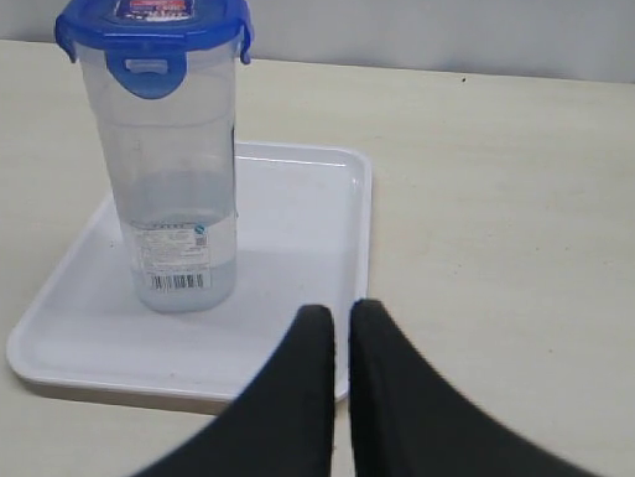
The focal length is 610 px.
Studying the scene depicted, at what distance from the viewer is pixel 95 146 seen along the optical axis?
1.783ft

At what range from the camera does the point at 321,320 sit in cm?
10.7

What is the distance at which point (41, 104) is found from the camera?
0.603m

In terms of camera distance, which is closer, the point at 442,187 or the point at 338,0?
the point at 442,187

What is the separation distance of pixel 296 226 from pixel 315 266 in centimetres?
4.8

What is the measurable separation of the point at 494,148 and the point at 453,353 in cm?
27.0

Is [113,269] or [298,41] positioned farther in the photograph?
[298,41]

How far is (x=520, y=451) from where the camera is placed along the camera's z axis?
0.066 metres

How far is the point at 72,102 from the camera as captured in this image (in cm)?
61.1

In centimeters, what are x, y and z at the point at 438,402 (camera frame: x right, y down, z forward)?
(1.5, 2.1, 7.9)

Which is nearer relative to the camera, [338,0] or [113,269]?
[113,269]

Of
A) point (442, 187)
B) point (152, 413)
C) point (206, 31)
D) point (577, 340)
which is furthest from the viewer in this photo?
point (442, 187)

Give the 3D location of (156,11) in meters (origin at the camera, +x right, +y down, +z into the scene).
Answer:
(-0.075, -0.106, 0.281)

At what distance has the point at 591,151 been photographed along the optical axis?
1.908 ft

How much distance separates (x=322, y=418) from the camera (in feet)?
0.253

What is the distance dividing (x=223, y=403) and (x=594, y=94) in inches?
22.37

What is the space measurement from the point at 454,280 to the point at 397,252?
4.6 cm

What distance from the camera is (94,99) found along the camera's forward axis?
0.289 m

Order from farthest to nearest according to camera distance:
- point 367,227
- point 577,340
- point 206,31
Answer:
point 367,227
point 577,340
point 206,31

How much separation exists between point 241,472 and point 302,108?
0.587 metres

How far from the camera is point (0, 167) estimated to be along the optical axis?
0.509 meters

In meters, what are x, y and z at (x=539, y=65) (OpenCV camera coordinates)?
(0.261, -0.204, 0.712)

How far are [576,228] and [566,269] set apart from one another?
5.5cm
